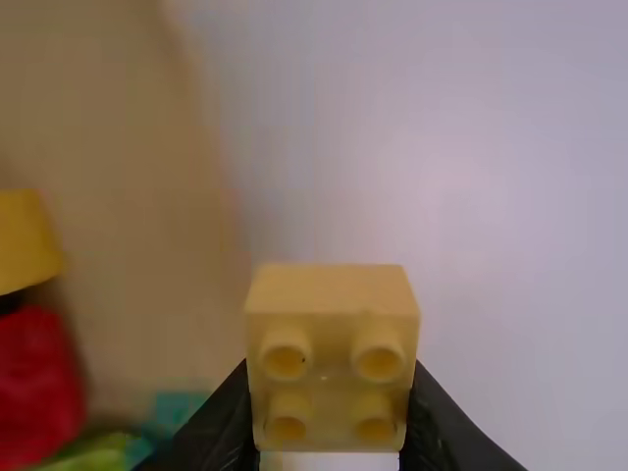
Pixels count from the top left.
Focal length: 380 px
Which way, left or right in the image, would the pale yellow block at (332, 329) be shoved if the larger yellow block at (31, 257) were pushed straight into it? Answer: Right
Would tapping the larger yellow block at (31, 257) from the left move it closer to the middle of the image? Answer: Yes
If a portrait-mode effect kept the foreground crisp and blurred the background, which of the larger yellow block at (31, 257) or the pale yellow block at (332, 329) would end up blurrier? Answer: The larger yellow block
